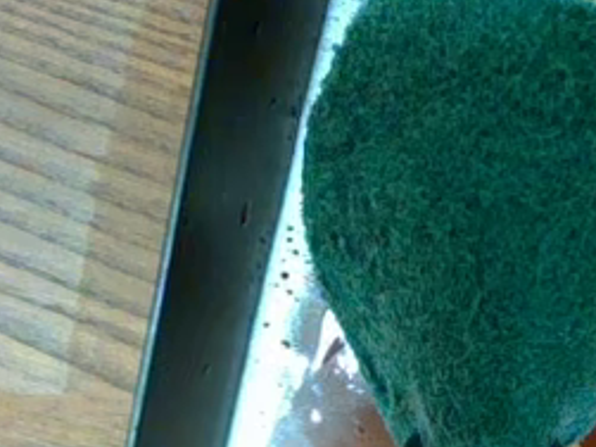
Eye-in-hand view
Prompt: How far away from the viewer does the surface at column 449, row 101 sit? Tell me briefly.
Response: 8.5 cm from the camera.

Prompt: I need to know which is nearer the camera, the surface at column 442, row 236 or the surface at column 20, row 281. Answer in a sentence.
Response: I'd say the surface at column 442, row 236.

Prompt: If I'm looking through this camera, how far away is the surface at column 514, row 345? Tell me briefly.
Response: Maybe 7.9 cm.

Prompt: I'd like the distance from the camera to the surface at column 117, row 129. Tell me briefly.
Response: Approximately 15.2 cm.

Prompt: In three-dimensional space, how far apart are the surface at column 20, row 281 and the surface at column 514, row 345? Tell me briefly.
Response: Roughly 11.4 cm in a straight line.

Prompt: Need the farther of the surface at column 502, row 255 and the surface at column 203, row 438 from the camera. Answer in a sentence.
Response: The surface at column 203, row 438 sits farther back.

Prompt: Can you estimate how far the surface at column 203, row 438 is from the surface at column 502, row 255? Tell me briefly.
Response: About 7.8 cm.

